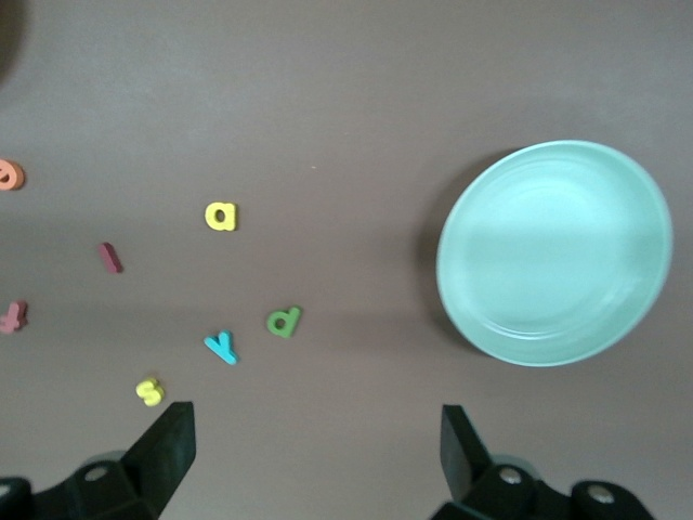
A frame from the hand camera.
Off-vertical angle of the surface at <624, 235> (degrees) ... 67
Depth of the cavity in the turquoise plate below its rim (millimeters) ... 22
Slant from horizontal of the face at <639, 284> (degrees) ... 38
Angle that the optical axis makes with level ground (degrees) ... 76
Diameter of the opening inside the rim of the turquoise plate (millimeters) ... 190
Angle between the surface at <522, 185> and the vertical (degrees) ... 82
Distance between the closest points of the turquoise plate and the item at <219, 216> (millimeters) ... 177
